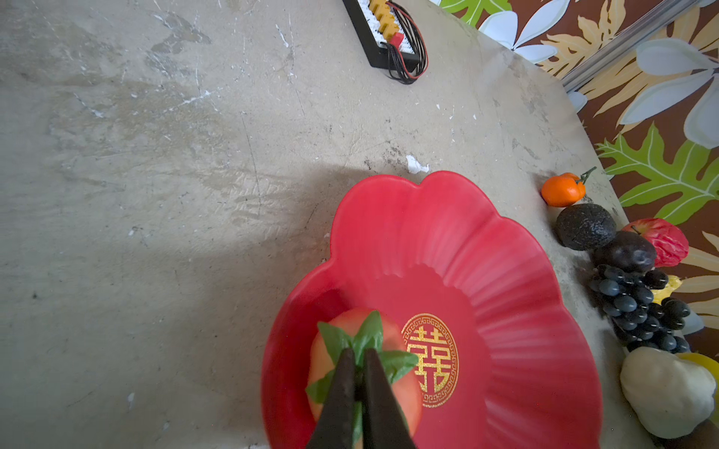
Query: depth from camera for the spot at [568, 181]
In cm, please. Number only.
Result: 34.0
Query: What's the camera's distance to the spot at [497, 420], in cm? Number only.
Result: 20.0
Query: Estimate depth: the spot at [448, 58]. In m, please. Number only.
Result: 0.385
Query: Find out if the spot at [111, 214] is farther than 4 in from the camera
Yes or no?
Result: yes
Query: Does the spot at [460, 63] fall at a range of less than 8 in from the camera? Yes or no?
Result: no
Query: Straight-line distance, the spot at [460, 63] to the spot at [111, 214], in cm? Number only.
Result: 46.1
